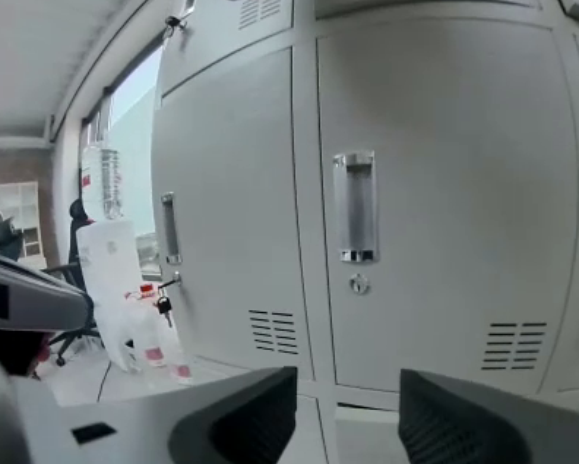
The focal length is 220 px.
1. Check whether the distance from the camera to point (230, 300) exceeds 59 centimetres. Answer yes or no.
no
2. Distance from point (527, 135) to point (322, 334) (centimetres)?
~30.2 centimetres
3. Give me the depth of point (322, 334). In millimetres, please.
~241 millimetres
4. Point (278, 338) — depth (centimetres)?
~27.2 centimetres
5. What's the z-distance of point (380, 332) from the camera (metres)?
~0.206 metres
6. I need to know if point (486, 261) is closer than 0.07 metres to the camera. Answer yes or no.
no
